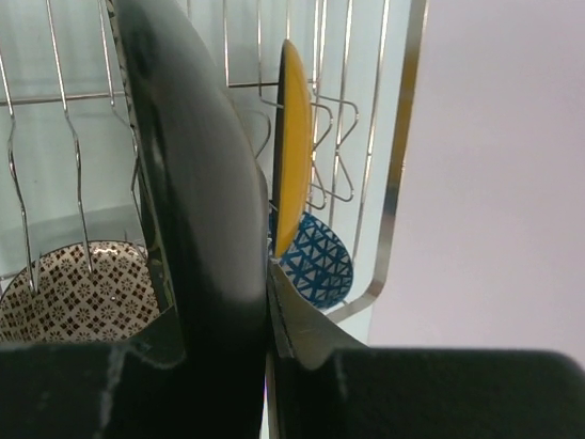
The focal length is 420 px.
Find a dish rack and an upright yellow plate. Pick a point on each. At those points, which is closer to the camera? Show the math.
Dish rack: pixel (404, 120), depth ≈ 32.8 cm
Upright yellow plate: pixel (294, 141), depth ≈ 23.4 cm
Depths: 23.4 < 32.8
Closer to the camera: upright yellow plate
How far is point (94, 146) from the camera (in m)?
0.296
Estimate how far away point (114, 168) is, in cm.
31.0
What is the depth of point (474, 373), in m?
0.033
